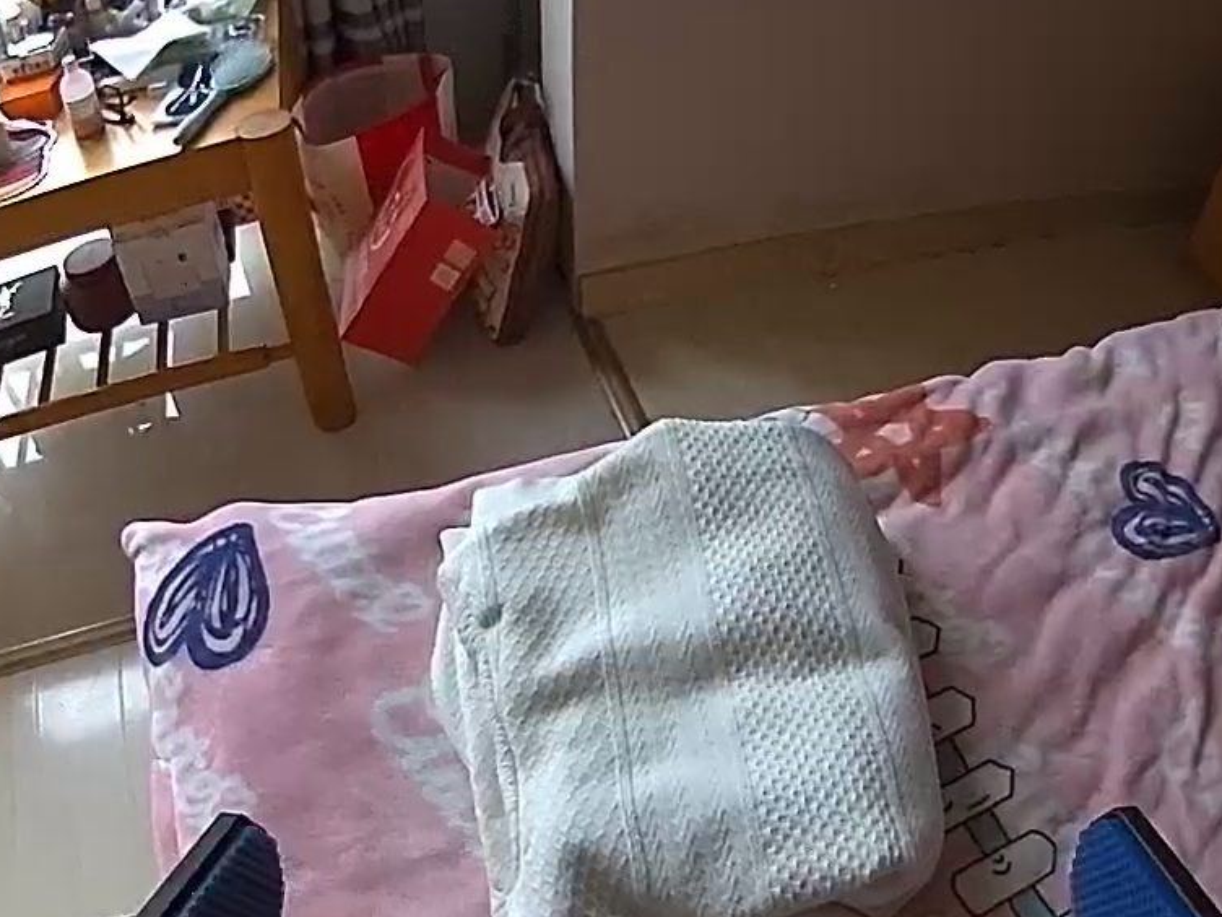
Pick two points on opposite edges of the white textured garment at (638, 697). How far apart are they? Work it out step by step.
Physical span ≈ 31.3 cm
Edge pixels: (447, 735), (916, 643)
Apparent span = √((916 − 447)² + (735 − 643)²) = 478 px
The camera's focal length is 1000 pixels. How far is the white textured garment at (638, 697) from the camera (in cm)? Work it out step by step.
Depth = focal length × physical span / apparent span = 1000 × 31.3 / 478 = 65.5 cm
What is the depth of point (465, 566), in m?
0.679
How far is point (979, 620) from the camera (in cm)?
74.1
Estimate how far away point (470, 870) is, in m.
0.606
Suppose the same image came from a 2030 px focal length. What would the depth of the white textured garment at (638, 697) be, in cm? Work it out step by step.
Depth = focal length × physical span / apparent span = 2030 × 31.3 / 478 = 132.9 cm
